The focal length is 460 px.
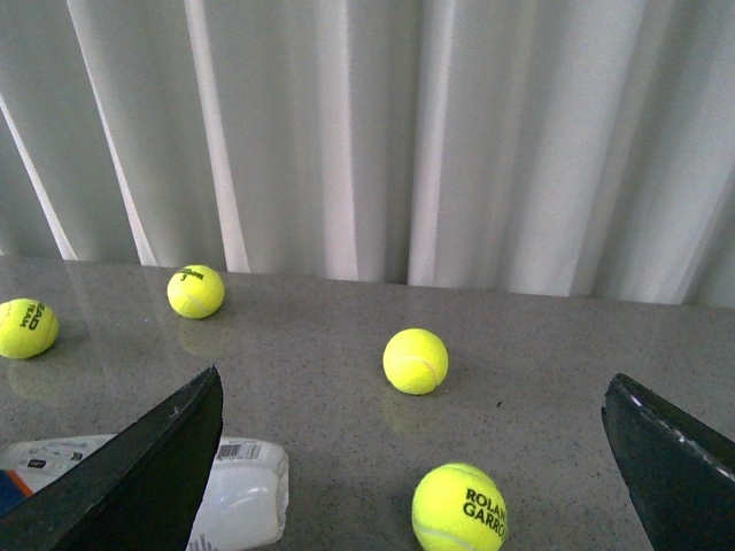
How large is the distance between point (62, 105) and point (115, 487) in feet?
2.337

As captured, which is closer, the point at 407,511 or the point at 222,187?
the point at 407,511

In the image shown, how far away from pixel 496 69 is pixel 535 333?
1.063 ft

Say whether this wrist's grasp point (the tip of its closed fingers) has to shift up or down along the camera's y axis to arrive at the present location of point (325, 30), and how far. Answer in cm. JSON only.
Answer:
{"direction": "up", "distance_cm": 30.5}

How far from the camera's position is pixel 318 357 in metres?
0.533

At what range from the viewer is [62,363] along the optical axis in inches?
20.58

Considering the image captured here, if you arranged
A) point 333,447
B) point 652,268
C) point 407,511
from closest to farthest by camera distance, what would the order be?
1. point 407,511
2. point 333,447
3. point 652,268

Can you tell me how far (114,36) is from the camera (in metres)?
0.537

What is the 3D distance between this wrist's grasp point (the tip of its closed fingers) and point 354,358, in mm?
437

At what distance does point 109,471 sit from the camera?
6.8 centimetres

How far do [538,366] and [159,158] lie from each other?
22.33 inches

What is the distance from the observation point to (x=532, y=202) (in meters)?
0.611

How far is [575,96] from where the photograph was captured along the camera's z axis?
52.4 cm

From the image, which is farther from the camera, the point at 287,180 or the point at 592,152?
the point at 287,180

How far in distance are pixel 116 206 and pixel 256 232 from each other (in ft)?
0.742

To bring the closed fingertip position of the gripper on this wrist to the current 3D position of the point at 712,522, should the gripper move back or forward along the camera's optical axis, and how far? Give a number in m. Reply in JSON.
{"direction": "back", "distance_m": 0.029}

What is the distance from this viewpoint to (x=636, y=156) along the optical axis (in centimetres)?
58.9

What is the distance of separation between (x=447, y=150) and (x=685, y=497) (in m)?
0.525

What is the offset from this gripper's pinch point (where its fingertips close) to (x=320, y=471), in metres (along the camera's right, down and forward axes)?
(-0.049, 0.144, 0.298)

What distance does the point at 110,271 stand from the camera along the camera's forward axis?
0.707 m

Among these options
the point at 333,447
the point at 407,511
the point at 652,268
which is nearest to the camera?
the point at 407,511

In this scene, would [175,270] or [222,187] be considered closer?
[222,187]

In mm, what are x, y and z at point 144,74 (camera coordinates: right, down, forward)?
(-283, -262, 572)

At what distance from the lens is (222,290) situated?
23.44 inches

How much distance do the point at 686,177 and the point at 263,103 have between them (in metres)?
0.534

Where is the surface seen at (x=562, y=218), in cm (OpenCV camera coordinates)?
(25.5, -8.2, 59.9)

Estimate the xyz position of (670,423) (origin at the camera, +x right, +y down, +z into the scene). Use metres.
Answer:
(0.053, 0.025, 0.080)
